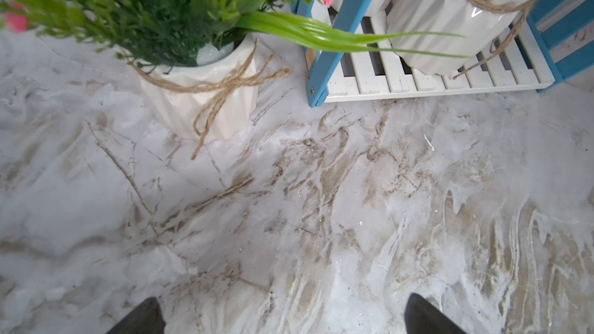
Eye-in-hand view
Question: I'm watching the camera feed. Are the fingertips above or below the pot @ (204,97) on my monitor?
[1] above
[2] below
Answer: 2

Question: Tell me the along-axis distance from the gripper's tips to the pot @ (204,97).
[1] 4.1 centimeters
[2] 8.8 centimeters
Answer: 2

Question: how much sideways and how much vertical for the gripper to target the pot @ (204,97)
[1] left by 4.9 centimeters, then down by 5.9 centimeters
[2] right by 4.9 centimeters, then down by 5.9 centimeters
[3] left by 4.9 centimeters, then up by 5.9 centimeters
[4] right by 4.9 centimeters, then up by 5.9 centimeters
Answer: 3

